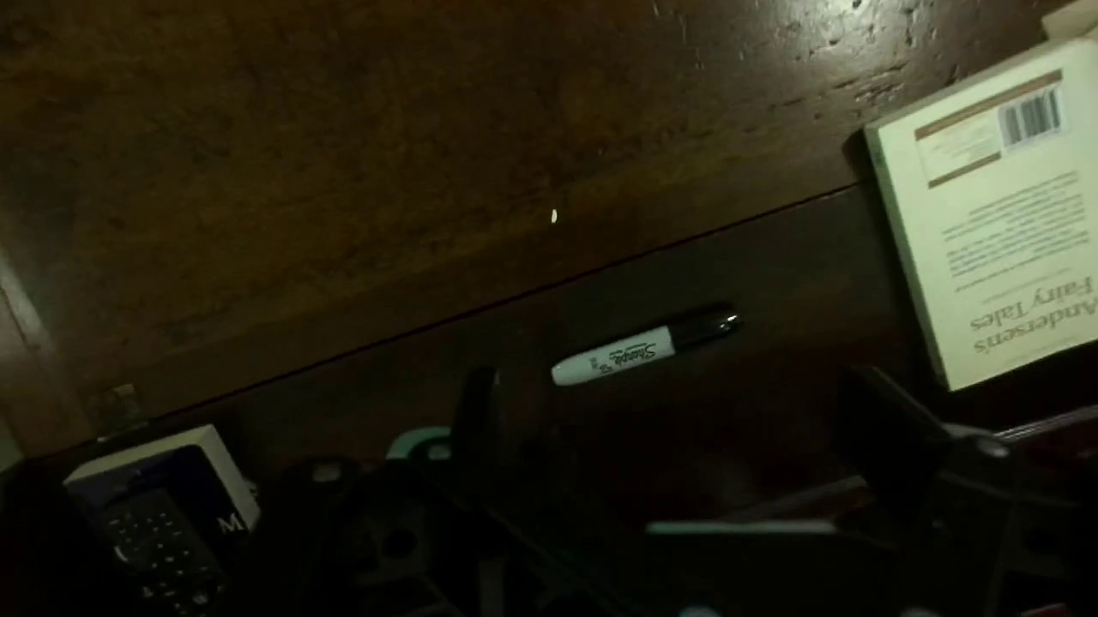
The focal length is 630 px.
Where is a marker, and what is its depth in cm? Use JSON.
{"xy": [665, 341], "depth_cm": 44.8}
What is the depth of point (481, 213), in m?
0.43
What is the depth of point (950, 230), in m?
0.42
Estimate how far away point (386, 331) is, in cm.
45.1
